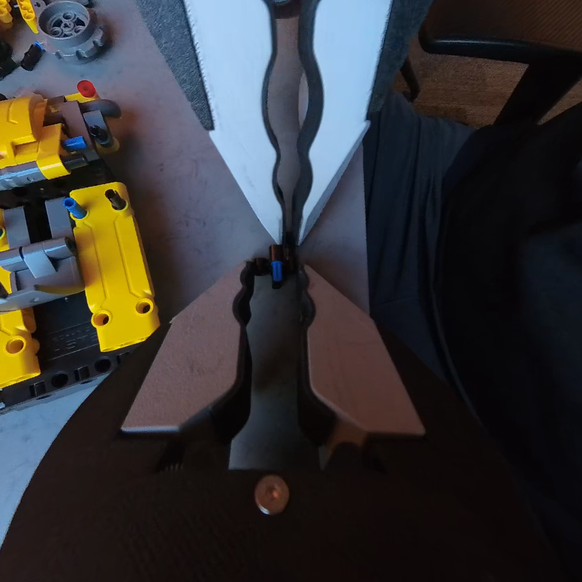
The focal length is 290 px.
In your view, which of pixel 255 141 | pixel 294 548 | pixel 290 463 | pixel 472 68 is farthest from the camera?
pixel 472 68

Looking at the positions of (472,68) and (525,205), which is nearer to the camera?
(525,205)

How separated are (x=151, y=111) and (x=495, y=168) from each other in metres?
0.26

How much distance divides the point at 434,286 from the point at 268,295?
169 mm

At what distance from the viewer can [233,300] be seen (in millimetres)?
104

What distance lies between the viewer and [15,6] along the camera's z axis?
177mm

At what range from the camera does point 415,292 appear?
0.26m

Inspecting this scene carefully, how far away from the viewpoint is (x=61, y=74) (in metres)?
0.17

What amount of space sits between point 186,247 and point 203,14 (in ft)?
0.31

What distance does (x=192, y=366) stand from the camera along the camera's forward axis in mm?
78

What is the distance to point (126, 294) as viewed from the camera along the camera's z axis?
11.3 centimetres

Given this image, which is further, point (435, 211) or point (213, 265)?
point (435, 211)

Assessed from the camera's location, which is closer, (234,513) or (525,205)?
(234,513)

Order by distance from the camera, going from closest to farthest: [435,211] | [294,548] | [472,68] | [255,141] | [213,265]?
[294,548], [255,141], [213,265], [435,211], [472,68]

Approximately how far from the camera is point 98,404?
0.217 feet

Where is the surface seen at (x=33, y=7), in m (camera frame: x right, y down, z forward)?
(-0.162, -0.178, 0.172)

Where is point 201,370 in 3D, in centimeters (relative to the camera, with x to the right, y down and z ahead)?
(-2.5, 2.2, 7.7)

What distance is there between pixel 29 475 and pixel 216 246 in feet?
0.45

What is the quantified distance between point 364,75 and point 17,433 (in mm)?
207

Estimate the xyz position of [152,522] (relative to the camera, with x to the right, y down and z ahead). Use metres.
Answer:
(-0.023, 0.038, 0.045)

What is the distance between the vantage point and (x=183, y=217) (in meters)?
0.16

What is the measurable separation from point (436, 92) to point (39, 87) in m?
1.25

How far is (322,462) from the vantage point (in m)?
0.12
